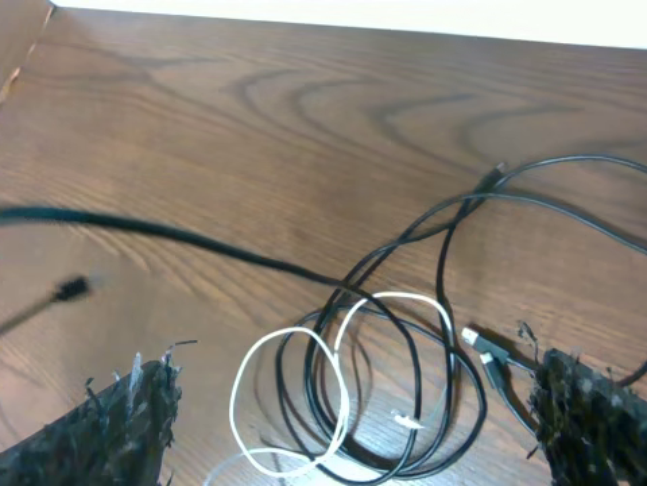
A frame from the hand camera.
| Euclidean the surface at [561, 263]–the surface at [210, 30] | 54 centimeters |
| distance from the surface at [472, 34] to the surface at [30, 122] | 70 centimeters |
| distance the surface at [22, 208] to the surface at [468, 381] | 68 centimeters |
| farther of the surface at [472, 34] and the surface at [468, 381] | the surface at [472, 34] |
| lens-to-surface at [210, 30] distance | 61 centimeters |
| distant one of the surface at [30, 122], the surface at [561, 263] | the surface at [30, 122] |
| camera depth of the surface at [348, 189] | 45 centimeters |
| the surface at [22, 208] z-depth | 68 centimeters |
